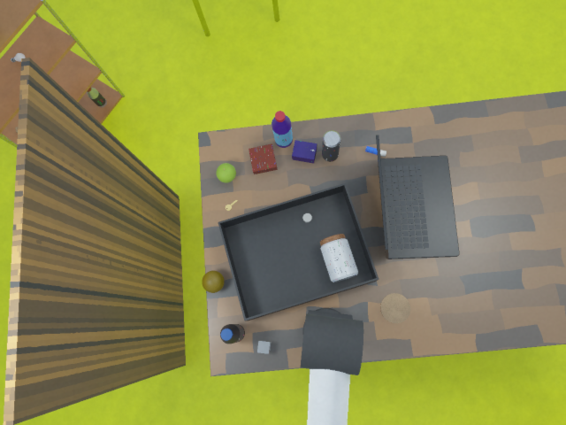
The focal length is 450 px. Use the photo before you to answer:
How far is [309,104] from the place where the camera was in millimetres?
2306

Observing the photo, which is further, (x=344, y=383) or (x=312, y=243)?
(x=312, y=243)

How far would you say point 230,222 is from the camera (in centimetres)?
138.8

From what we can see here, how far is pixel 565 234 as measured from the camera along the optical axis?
1.361m

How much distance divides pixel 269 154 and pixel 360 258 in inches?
17.02

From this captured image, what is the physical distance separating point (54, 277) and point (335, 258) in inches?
28.61

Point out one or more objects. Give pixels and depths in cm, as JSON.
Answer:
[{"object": "bottle", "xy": [232, 333], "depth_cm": 120.8}, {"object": "jar", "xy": [338, 258], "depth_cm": 130.2}, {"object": "laptop", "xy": [417, 207], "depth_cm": 139.5}]

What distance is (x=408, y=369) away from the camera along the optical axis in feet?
6.513

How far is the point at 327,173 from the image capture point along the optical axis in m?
1.453

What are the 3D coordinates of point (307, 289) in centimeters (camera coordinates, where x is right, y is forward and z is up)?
(7.3, 136.9, -23.3)

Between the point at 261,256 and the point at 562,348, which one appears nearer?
the point at 261,256

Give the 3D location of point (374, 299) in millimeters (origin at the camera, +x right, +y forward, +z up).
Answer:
(272, 1353, -259)

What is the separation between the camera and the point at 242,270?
1396 mm

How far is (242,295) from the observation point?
54.15 inches

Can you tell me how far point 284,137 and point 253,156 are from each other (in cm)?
12.2

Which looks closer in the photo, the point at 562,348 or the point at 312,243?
the point at 312,243

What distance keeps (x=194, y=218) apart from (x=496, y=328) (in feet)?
4.630

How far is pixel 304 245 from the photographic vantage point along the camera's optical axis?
1401 millimetres
